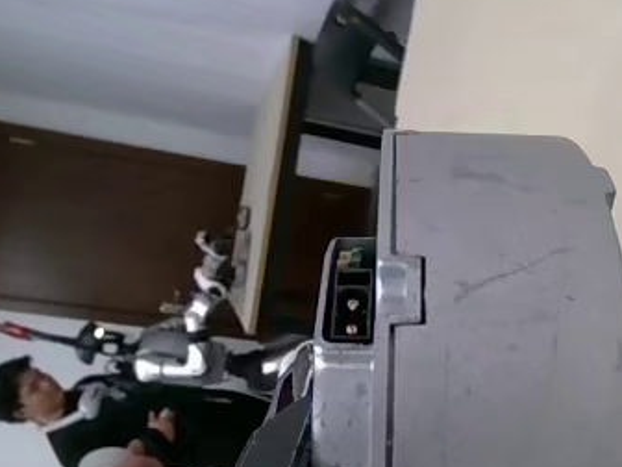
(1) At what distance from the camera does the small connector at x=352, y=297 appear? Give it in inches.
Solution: That's 3.5 inches.
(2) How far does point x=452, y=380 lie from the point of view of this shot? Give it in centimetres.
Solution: Maybe 7.0 centimetres.
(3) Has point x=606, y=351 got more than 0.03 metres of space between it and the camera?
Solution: yes
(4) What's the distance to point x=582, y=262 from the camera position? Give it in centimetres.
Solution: About 7.6 centimetres.
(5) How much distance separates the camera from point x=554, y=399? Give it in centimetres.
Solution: Its depth is about 6.8 centimetres.
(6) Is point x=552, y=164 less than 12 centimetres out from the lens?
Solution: yes
